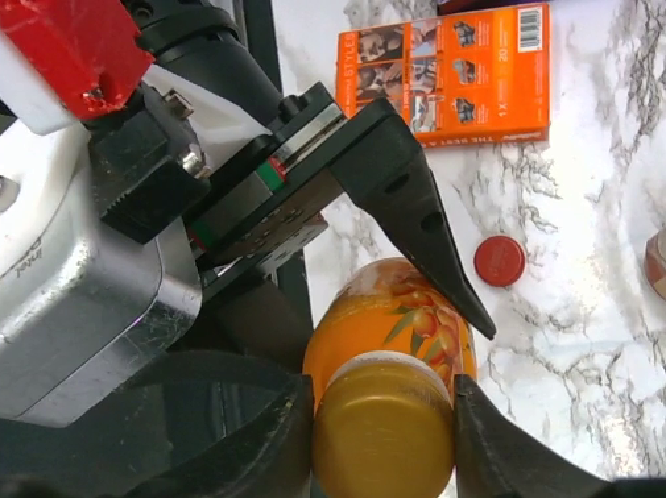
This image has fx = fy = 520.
[request] Which side border of the image, right or left, has more space between it and the red cap seen at (499,260)?
[reply] left
[request] If the orange cap seen at (383,442) were moved halfway toward the red cap seen at (499,260), would it then be right of the red cap seen at (499,260) in the camera's view?
[reply] no
[request] With y measured downward from the top of the image, whose center has the lower y number, the orange cap seen at (383,442) or the red cap seen at (499,260)?
[reply] the red cap
